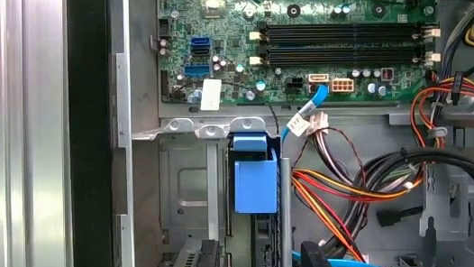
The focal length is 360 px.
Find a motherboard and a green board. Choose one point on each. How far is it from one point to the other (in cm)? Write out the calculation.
Motherboard: pixel (272, 11), depth ≈ 31.4 cm
Green board: pixel (208, 5), depth ≈ 31.4 cm
Gap in the image plane ≈ 5.7 cm
Depth gap = 31.4 - 31.4 = 0.0 cm
Total distance = sqrt(gap in the image plane^2 + depth gap^2) = sqrt(5.7^2 + 0.0^2) = 5.7 cm
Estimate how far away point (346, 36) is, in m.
0.308
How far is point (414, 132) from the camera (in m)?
0.303
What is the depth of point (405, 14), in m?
0.311
